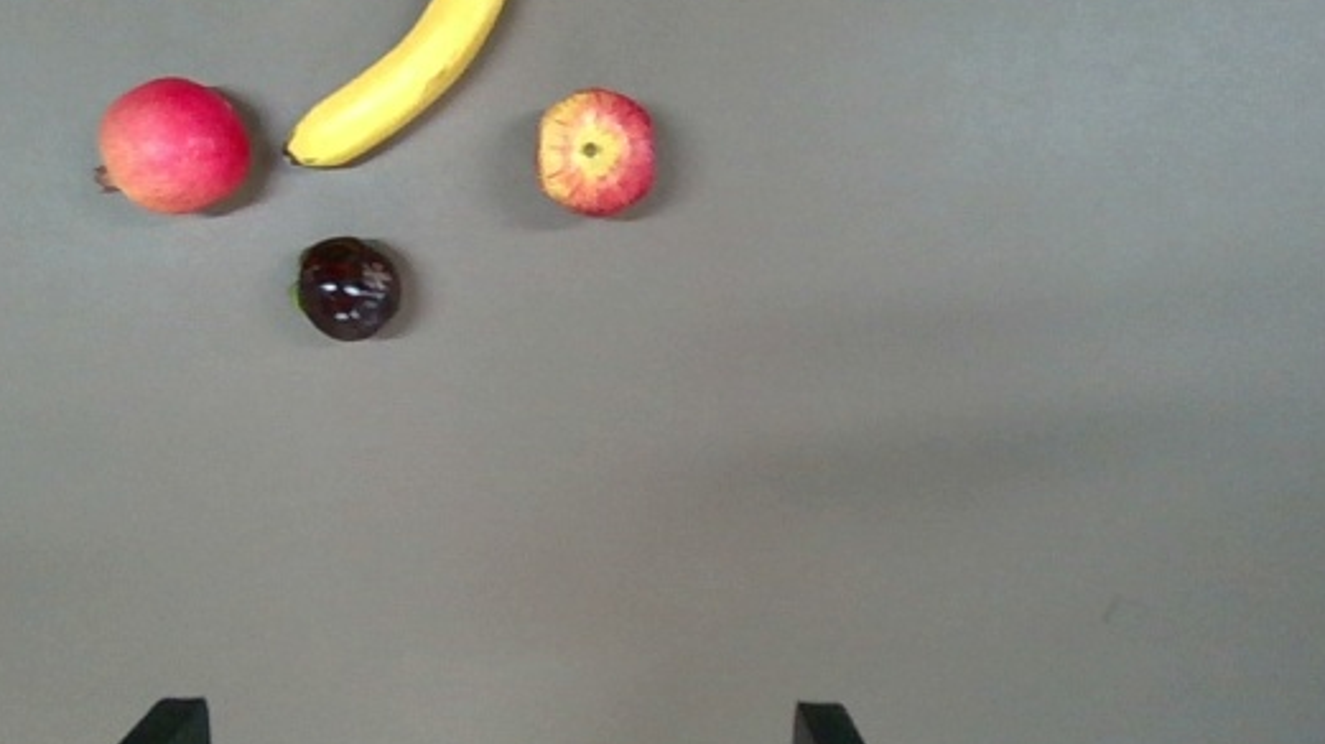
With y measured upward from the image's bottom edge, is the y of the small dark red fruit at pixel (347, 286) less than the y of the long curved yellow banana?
yes
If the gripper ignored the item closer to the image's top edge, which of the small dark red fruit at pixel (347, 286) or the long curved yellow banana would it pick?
the small dark red fruit
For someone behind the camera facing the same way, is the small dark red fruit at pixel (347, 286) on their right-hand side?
no
